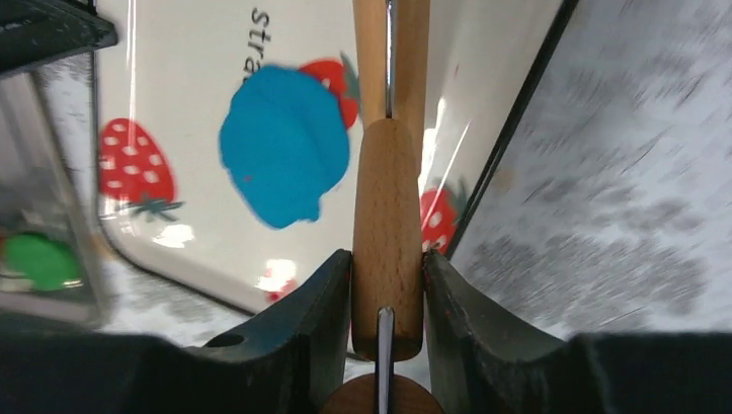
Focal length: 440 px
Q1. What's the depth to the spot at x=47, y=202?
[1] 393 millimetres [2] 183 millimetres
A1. 1

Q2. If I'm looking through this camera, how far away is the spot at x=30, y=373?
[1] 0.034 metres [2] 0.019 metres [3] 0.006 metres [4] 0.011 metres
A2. 1

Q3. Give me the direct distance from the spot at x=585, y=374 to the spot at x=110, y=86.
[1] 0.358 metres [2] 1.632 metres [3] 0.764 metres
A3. 1

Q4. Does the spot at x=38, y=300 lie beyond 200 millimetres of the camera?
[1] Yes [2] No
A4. 1

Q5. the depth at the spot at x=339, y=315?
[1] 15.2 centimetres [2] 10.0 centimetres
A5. 2

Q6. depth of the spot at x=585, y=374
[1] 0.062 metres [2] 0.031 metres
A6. 2

